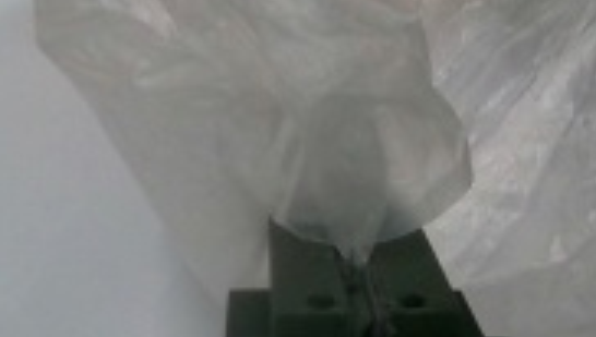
Question: Pixel [145, 237] vs pixel [342, 204]: how much deeper into the scene is the first?
Answer: Roughly 161 millimetres.

Question: What is the depth value of pixel [594, 8]?
Answer: Roughly 126 millimetres.

Question: From the camera, how far is pixel [548, 181]?
Answer: Roughly 125 millimetres.

Question: Identify whichever of pixel [119, 31] and pixel [1, 63] lies farther from the camera.
Answer: Pixel [1, 63].

Question: Kindly provide the distance between pixel [548, 181] and pixel [145, 237].
Answer: Roughly 169 millimetres.

Question: Does the gap between the lens and pixel [11, 194] exceed 140 millimetres? (Y/N)
Answer: Y.

